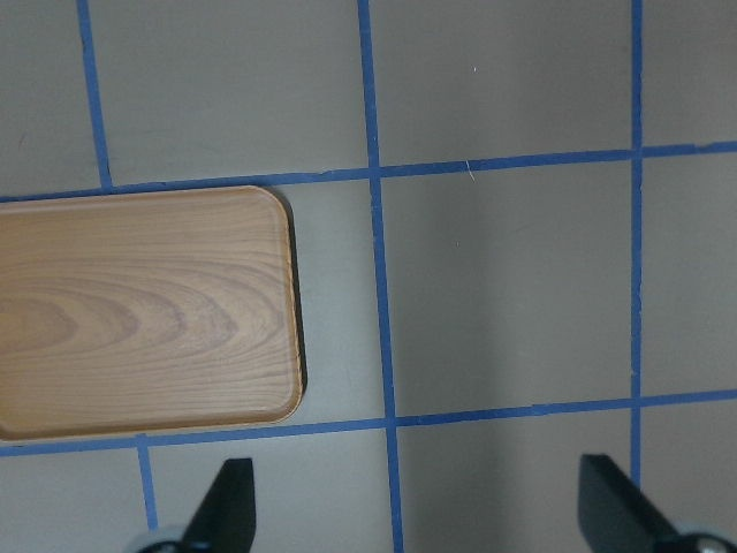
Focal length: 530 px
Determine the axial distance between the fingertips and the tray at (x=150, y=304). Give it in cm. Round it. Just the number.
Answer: 34
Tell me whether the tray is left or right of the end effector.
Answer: left
